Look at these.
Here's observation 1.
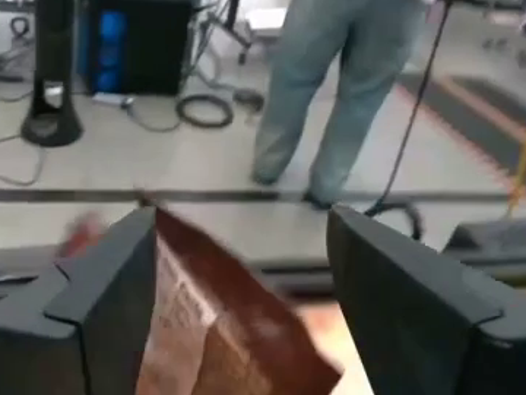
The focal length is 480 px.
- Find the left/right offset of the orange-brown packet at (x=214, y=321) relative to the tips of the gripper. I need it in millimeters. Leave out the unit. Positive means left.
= 5
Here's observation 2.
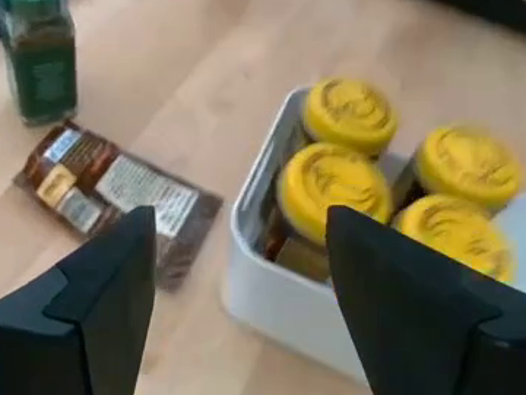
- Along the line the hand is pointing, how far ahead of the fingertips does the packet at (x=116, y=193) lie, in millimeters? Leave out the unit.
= 191
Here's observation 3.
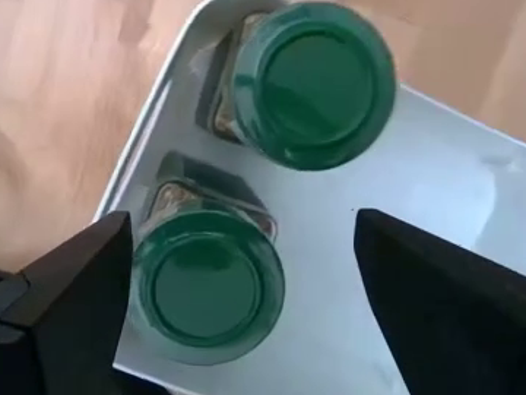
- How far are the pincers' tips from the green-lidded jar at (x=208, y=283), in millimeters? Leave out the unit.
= 26
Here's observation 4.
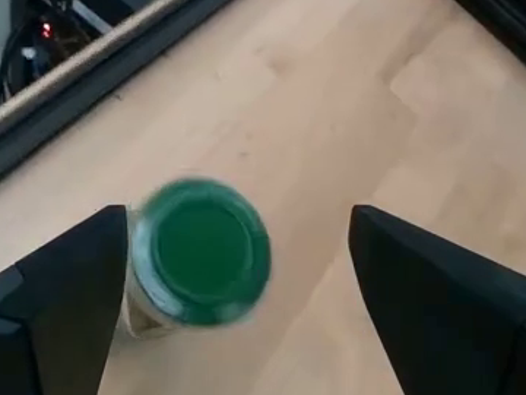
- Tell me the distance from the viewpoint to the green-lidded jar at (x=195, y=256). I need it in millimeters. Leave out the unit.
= 136
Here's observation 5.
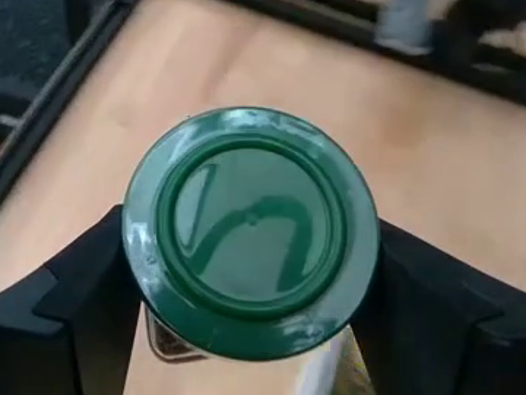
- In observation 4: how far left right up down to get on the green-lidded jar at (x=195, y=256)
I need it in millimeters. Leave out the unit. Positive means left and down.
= (10, 20)
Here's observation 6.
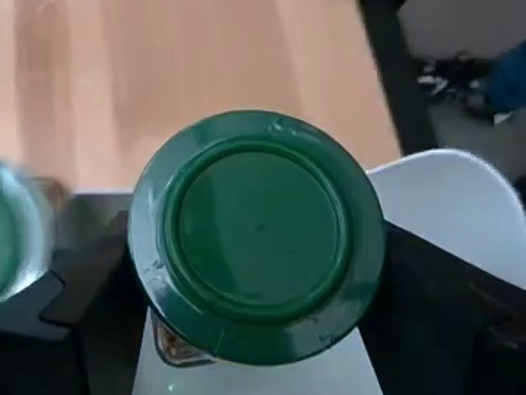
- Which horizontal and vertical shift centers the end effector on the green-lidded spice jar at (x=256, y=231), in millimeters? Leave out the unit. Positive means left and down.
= (0, -16)
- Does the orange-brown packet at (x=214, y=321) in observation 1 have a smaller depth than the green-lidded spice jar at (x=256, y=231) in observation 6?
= no
